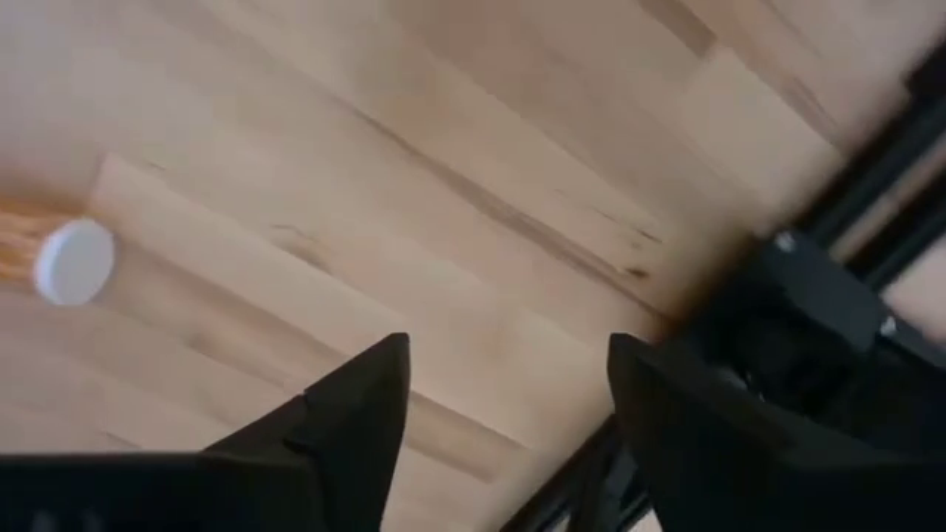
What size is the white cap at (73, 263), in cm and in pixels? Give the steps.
Physical size: about 4.5 cm
Endpoints: (60, 303), (89, 219)
Size in the image = sqrt((89 - 60)^2 + (303 - 219)^2) = 89 px
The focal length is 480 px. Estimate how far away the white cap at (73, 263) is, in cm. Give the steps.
Distance = focal length * physical size / size in the image = 480 * 4.5 / 89 = 24.3 cm
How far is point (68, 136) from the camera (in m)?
0.250
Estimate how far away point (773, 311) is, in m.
0.278
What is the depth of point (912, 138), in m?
0.272
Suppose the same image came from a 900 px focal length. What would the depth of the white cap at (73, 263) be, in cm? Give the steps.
Distance = focal length * physical size / size in the image = 900 * 4.5 / 89 = 45.5 cm
